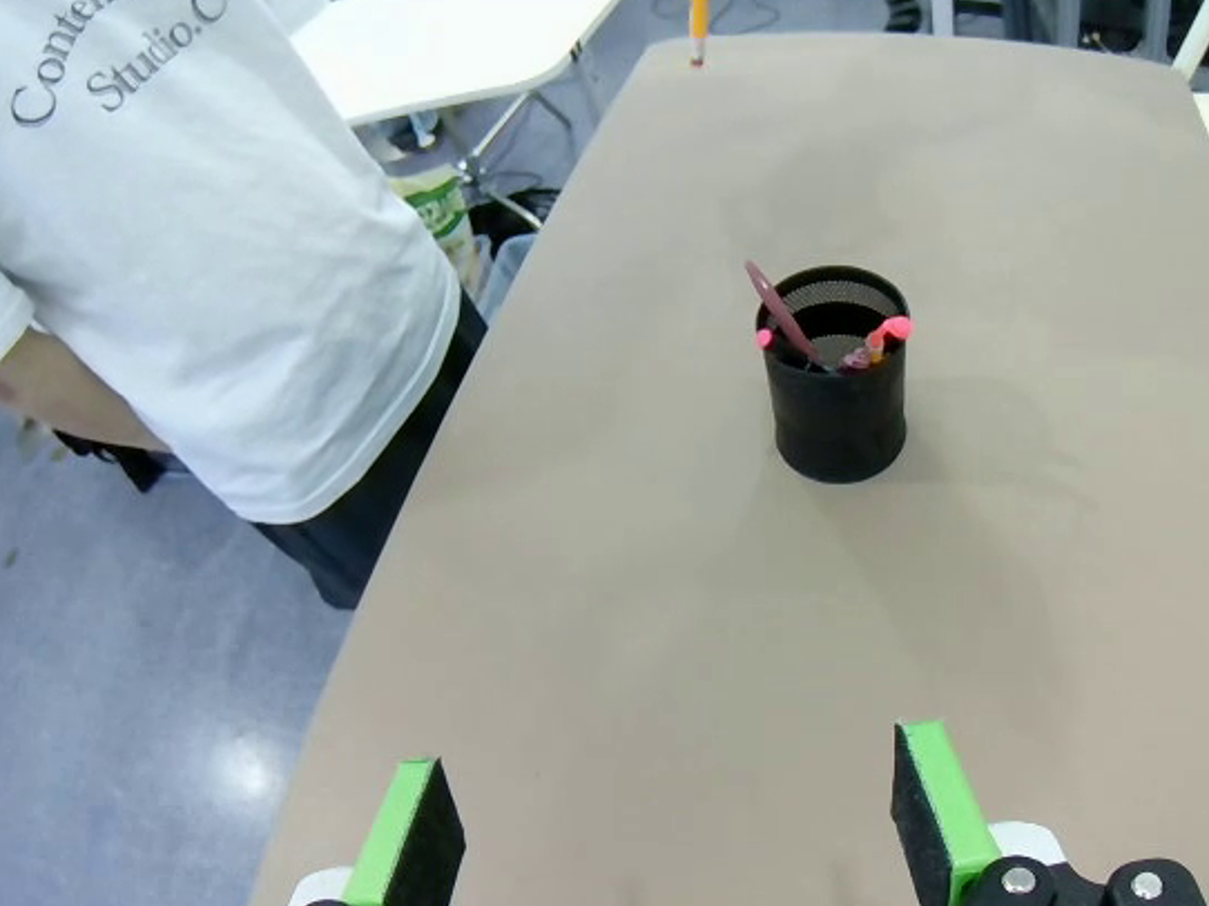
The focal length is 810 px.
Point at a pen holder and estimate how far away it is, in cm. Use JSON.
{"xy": [839, 420], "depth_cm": 43.0}
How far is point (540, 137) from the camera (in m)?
2.468
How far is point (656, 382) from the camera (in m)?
0.552
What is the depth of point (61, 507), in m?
2.203
